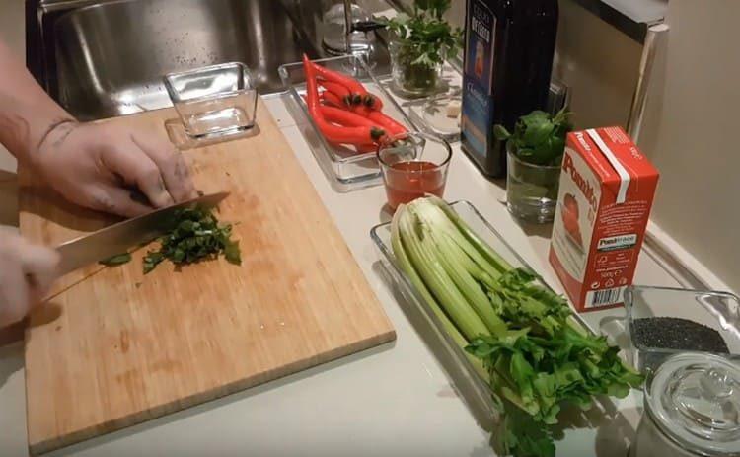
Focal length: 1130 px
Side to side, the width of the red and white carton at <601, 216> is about 7.8 cm.
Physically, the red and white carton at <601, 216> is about 15.6 cm in length.
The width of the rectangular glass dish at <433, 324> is 12.5 cm.
